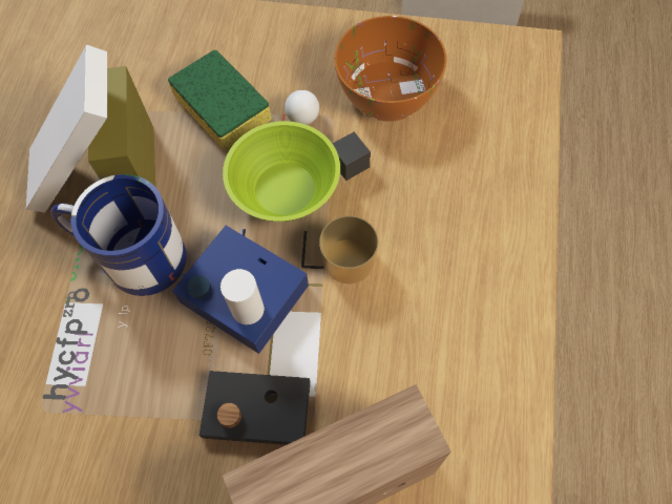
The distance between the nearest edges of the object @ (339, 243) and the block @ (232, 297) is 2.2 cm.
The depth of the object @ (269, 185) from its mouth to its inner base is 3.9 cm.
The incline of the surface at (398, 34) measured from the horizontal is 75°.
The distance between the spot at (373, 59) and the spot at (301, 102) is 12.5 cm.
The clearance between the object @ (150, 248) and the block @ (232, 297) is 1.8 cm.
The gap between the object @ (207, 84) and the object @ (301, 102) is 1.8 cm.
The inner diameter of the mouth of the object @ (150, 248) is 7.7 cm.
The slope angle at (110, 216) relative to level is 90°.
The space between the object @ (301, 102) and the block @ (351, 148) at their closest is 4.8 cm.
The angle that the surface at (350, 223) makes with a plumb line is 2°.
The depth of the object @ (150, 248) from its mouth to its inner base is 9.6 cm.
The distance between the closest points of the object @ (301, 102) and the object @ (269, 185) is 2.5 cm.
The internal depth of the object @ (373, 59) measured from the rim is 5.6 cm.
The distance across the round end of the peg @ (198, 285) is 2.2 cm.
